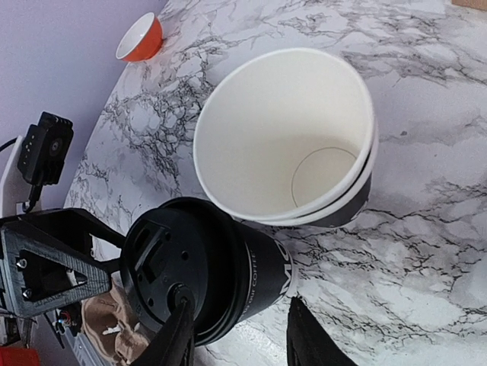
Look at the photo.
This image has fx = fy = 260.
[request] Side offset from my fingertips to the cup located at (284,131)? Reply in plain English.
[reply] Just about 32 mm to the right.
[request] Distance the end effector must still advance to draw level with the cup located at (284,131)? Reply in plain English.
[reply] Something like 110 mm.
[request] In the wrist camera, up or down from the end effector centerline, how far is the cup located at (284,131)? Reply in plain English.
[reply] Around 41 mm up, I think.
